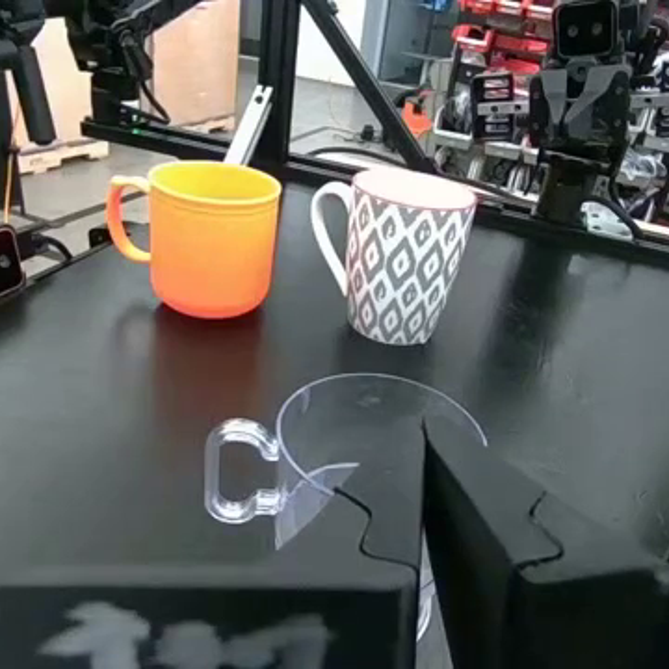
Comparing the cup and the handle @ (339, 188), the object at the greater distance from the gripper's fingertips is the handle.
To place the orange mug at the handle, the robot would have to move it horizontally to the right in the image.
